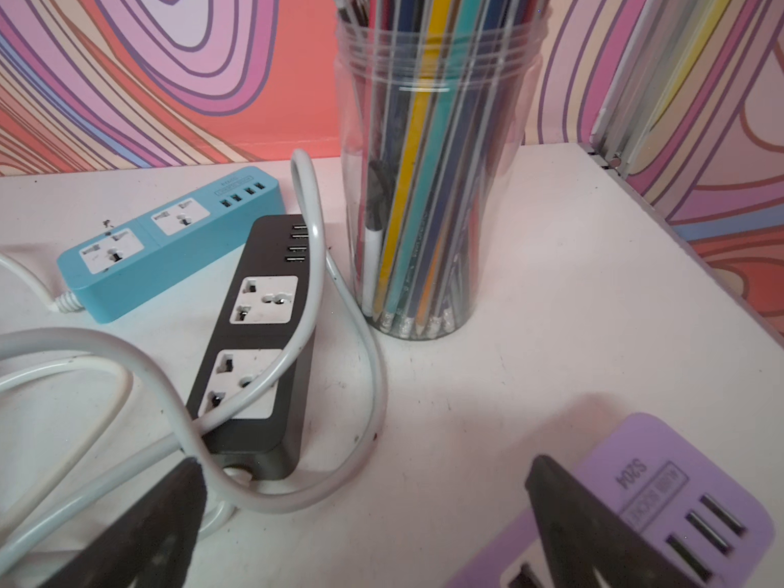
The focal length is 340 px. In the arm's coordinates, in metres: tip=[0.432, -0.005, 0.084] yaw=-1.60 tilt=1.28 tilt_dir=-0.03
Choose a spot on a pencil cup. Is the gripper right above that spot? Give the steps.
Pencil cup: pixel (436, 96)
Where the gripper would land: (368, 543)
Gap right in the picture ≈ 0.026 m
Gap up in the picture ≈ 0.094 m
Picture right, in the arm's axes = (cos(yaw), sin(yaw)) = (cos(-1.60), sin(-1.60)) = (-0.029, -1.000)
Picture up, in the arm's axes = (-sin(yaw), cos(yaw)) = (1.000, -0.029)
Move = gap right × picture right + gap up × picture up = 0.026 × (-0.029, -1.000) + 0.094 × (1.000, -0.029) = (0.093, -0.029) m
Goal = tip + move = (0.432, -0.005) + (0.093, -0.029) = (0.525, -0.034) m
Length of the move = √(0.093² + (-0.029)²) = 0.097 m
Lined up (within 0.02 m)? 0.097 ≥ 0.02, so no
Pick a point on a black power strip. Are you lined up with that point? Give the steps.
Black power strip: pixel (255, 442)
Where the gripper would land: (368, 543)
Gap right in the picture ≈ -0.047 m
Gap up in the picture ≈ 0.028 m
Picture right, in the arm's axes = (cos(yaw), sin(yaw)) = (cos(-1.60), sin(-1.60)) = (-0.029, -1.000)
Picture up, in the arm's axes = (-sin(yaw), cos(yaw)) = (1.000, -0.029)
Move = gap right × picture right + gap up × picture up = -0.047 × (-0.029, -1.000) + 0.028 × (1.000, -0.029) = (0.029, 0.046) m
Goal = tip + move = (0.432, -0.005) + (0.029, 0.046) = (0.461, 0.041) m
Length of the move = √(0.029² + 0.046²) = 0.054 m
Lined up (within 0.02 m)? 0.054 ≥ 0.02, so no
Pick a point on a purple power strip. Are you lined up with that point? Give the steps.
Purple power strip: pixel (650, 476)
Where the gripper would land: (368, 543)
Gap right in the picture ≈ 0.106 m
Gap up in the picture ≈ 0.013 m
Picture right, in the arm's axes = (cos(yaw), sin(yaw)) = (cos(-1.60), sin(-1.60)) = (-0.029, -1.000)
Picture up, in the arm's axes = (-sin(yaw), cos(yaw)) = (1.000, -0.029)
Move = gap right × picture right + gap up × picture up = 0.106 × (-0.029, -1.000) + 0.013 × (1.000, -0.029) = (0.010, -0.106) m
Goal = tip + move = (0.432, -0.005) + (0.010, -0.106) = (0.442, -0.111) m
Length of the move = √(0.010² + (-0.106)²) = 0.106 m
Lined up (within 0.02 m)? 0.106 ≥ 0.02, so no
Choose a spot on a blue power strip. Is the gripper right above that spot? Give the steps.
Blue power strip: pixel (120, 267)
Where the gripper would land: (368, 543)
Gap right in the picture ≈ -0.163 m
Gap up in the picture ≈ 0.136 m
Picture right, in the arm's axes = (cos(yaw), sin(yaw)) = (cos(-1.60), sin(-1.60)) = (-0.029, -1.000)
Picture up, in the arm's axes = (-sin(yaw), cos(yaw)) = (1.000, -0.029)
Move = gap right × picture right + gap up × picture up = -0.163 × (-0.029, -1.000) + 0.136 × (1.000, -0.029) = (0.141, 0.159) m
Goal = tip + move = (0.432, -0.005) + (0.141, 0.159) = (0.573, 0.154) m
Length of the move = √(0.141² + 0.159²) = 0.213 m
Lined up (within 0.02 m)? 0.213 ≥ 0.02, so no
